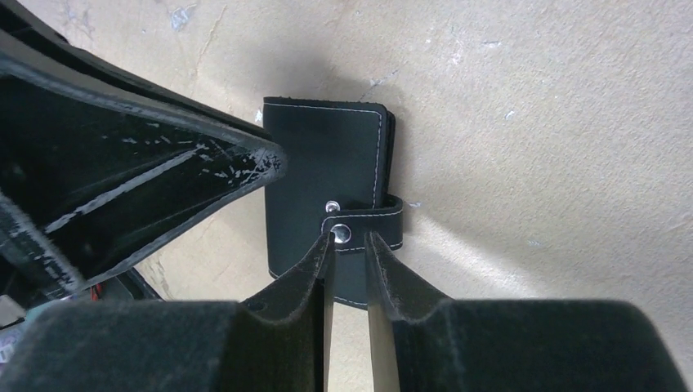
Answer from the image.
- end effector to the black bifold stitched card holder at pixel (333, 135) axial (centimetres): 4.7
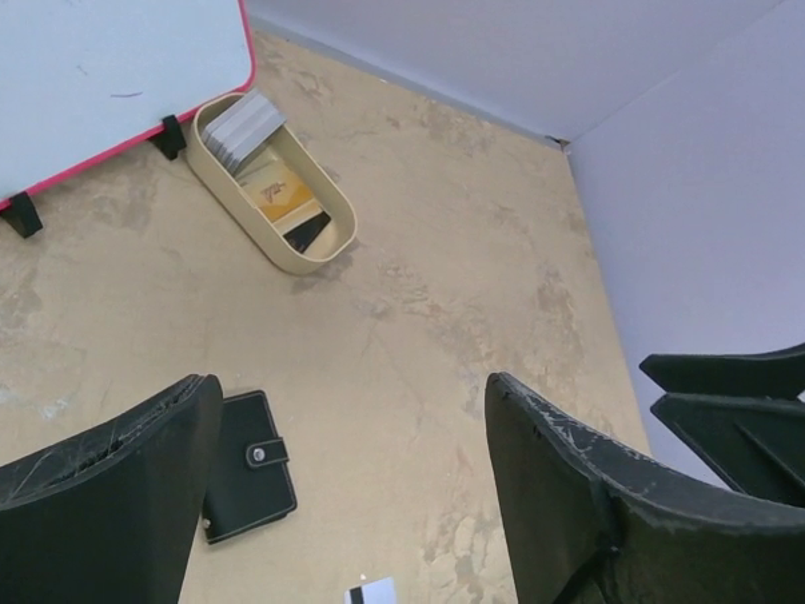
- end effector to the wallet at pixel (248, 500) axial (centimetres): 10.1
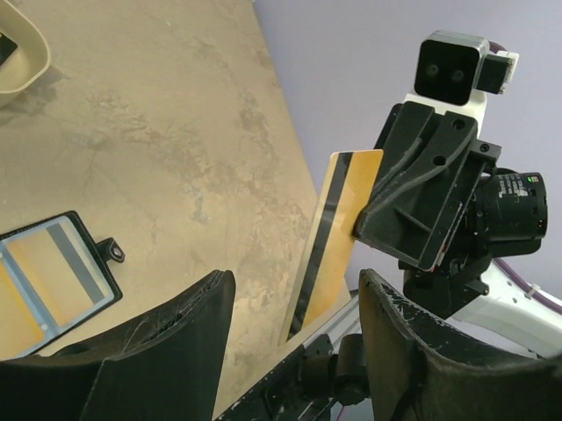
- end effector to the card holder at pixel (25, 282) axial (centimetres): 9.2
